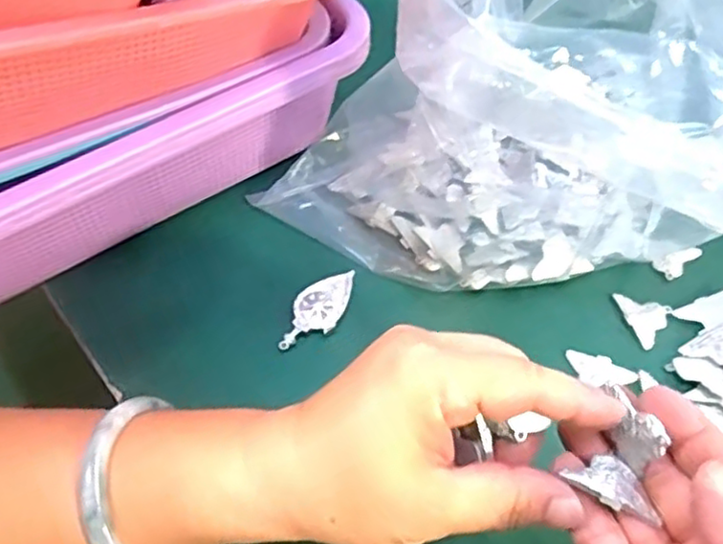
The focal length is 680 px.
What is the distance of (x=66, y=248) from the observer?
1.208ft

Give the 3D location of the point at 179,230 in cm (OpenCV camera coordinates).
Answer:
(-11.2, -2.6, 42.0)

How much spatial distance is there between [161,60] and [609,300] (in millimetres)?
270

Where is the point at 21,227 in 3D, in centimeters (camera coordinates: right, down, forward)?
(-15.6, -2.0, 31.6)

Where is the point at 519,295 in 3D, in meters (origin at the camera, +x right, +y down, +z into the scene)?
(0.089, 0.013, 0.381)

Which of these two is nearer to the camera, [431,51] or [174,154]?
[431,51]

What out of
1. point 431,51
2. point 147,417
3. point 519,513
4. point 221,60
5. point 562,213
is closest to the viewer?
point 519,513

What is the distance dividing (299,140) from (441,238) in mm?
114

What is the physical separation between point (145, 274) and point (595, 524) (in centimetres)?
28.0

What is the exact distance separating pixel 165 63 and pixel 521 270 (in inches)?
8.58

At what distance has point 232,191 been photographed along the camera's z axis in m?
0.431

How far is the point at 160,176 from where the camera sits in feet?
1.159

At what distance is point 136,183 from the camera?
0.343 meters

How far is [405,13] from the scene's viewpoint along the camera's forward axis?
0.308 m

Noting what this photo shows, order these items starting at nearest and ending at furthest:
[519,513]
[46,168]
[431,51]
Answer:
[519,513], [431,51], [46,168]

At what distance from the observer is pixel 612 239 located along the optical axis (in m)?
0.396

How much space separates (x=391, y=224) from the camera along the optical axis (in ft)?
1.351

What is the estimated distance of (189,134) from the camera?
1.112 ft

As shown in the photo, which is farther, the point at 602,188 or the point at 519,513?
the point at 602,188

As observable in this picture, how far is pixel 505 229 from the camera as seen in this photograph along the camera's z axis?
1.284 ft

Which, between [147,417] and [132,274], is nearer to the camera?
[147,417]

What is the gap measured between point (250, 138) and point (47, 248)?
0.121 metres

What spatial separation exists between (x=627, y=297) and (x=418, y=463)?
21.2 cm
